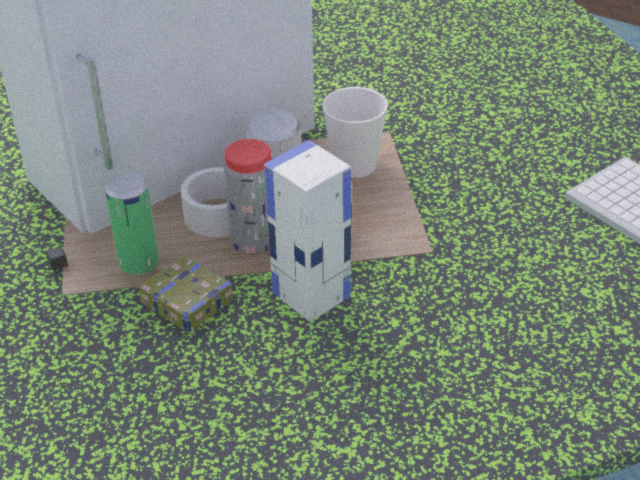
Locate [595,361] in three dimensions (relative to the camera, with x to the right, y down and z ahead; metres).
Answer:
(0.327, 0.144, 1.290)

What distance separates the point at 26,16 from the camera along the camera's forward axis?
1.299 metres

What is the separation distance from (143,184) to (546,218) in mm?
553

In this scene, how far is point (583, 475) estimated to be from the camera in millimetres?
1176

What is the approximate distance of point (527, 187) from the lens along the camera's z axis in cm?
154.9

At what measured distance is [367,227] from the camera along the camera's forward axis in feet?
4.865

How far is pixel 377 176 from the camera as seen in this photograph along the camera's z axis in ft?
5.153

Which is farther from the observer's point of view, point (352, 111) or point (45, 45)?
point (352, 111)

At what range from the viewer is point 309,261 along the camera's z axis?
4.212ft

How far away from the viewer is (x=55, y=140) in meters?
1.408

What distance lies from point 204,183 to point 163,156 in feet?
0.226

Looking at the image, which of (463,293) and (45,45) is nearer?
(45,45)

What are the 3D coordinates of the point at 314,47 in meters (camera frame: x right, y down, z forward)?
(-0.009, -0.329, 1.856)

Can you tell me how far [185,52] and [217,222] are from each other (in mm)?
228

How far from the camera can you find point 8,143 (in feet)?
5.422

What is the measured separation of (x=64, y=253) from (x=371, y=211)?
16.52 inches
